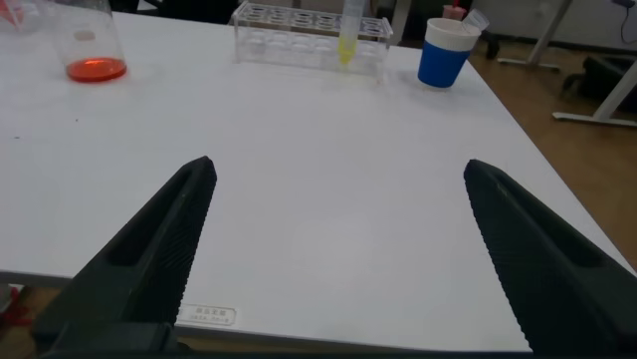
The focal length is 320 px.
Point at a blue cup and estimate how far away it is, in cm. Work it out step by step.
Location: (452, 36)
Edges: (443, 87), (455, 20)
Span in the image = √((455 - 443)² + (87 - 20)²) = 68 px
True span ≈ 10.2 cm
Depth = focal length × true span / span in the image = 320 × 10.2 / 68 = 48.0 cm
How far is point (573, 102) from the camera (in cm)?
228.7
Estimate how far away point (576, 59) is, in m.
3.047
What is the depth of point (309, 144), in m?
0.378
